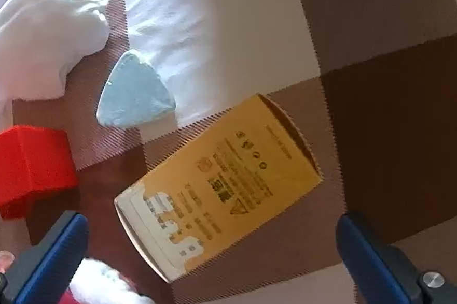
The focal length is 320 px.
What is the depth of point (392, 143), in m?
0.154
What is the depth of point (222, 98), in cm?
17.7
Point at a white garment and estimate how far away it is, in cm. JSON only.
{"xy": [41, 36], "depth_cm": 16.9}
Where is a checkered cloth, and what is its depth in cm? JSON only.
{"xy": [398, 20], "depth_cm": 15.8}
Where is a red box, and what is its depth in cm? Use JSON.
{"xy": [23, 169], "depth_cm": 14.7}
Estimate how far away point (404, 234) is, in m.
0.148
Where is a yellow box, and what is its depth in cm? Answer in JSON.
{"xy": [222, 186], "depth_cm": 12.5}
